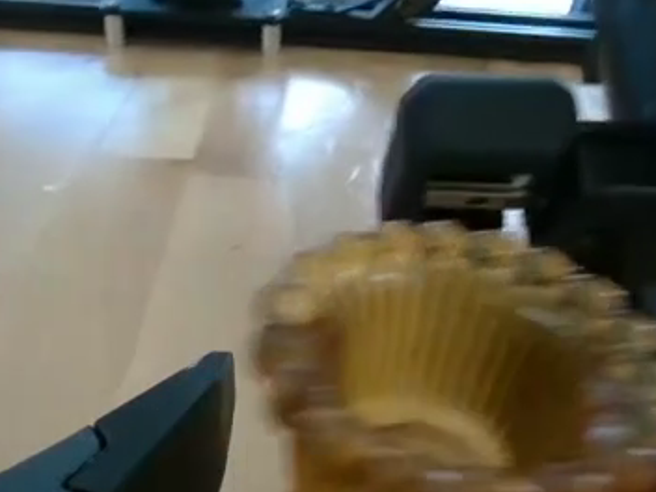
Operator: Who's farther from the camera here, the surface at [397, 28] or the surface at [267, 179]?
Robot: The surface at [397, 28]
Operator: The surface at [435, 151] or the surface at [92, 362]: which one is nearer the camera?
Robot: The surface at [435, 151]
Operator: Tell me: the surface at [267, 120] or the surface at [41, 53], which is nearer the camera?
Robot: The surface at [267, 120]
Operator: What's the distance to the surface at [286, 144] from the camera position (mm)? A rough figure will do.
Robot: 301 mm
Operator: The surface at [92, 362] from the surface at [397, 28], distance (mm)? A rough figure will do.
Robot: 348 mm
